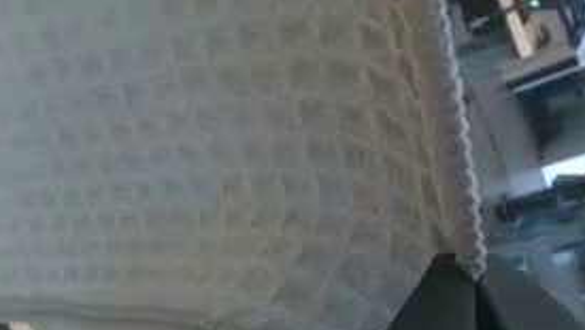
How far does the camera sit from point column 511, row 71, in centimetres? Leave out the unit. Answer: 370.0
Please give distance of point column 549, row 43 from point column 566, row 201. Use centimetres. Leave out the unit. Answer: 78.4
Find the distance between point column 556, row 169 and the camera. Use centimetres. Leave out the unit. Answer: 373.5
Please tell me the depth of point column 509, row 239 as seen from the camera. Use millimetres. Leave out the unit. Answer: 3415
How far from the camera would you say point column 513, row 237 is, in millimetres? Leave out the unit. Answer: 3402
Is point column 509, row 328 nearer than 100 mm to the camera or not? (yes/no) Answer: yes
